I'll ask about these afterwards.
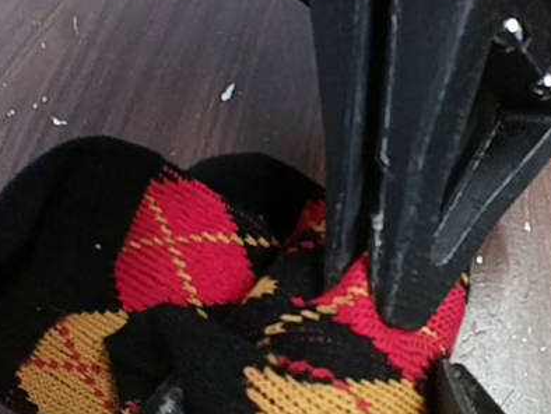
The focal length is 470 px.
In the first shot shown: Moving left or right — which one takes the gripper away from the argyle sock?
right
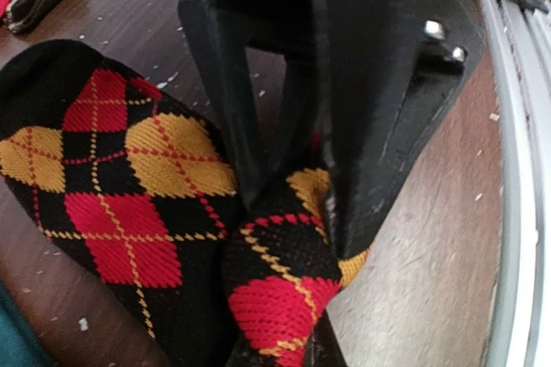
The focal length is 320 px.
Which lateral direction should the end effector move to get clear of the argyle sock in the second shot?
right
